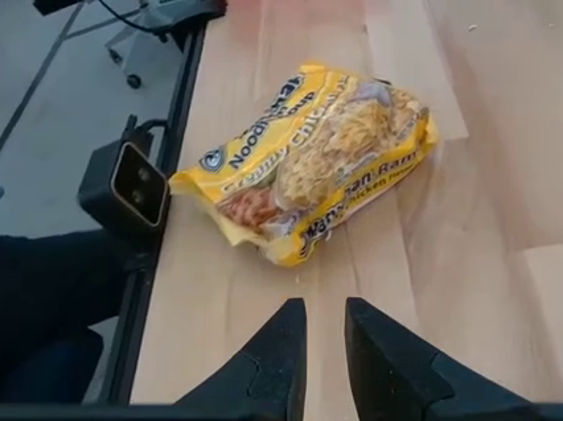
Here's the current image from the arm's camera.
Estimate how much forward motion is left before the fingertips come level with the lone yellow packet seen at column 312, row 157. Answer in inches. Around 4.9 in to go.
